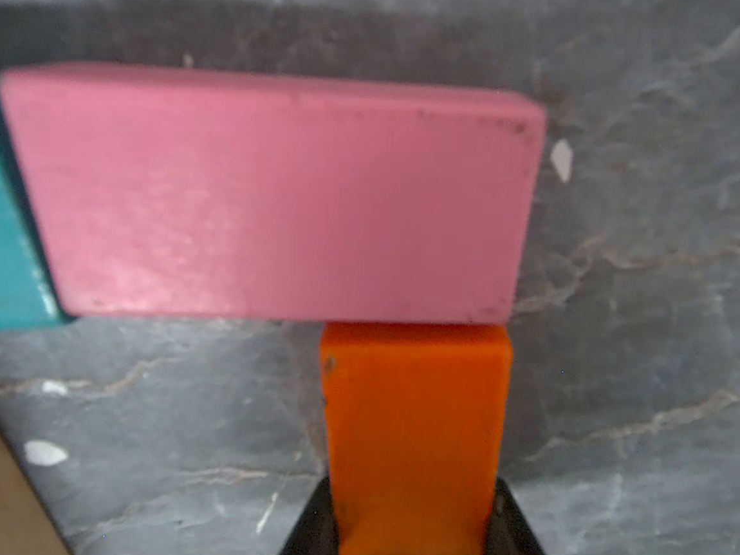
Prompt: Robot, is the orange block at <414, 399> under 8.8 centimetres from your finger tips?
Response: yes

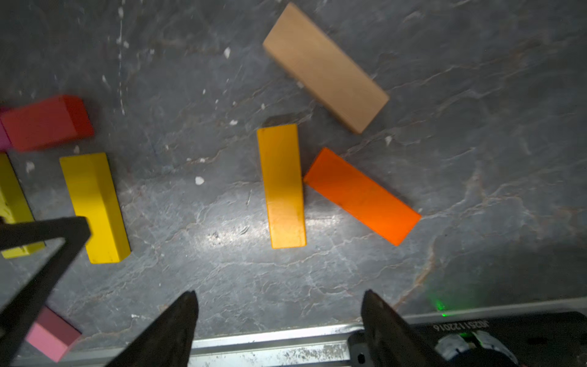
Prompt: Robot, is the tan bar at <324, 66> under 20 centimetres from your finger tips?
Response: yes

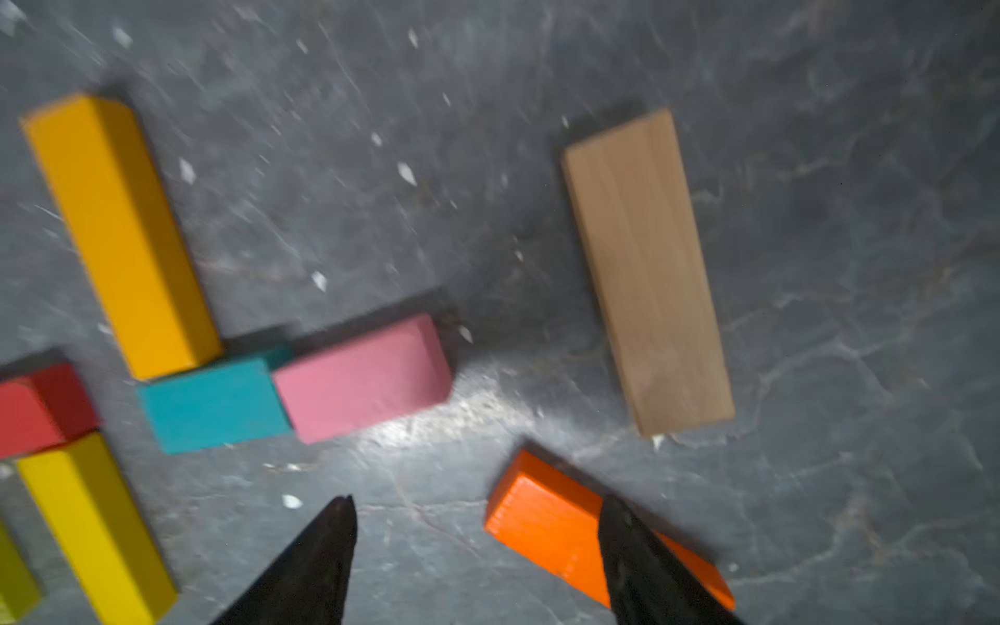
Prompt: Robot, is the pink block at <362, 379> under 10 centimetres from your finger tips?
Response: yes

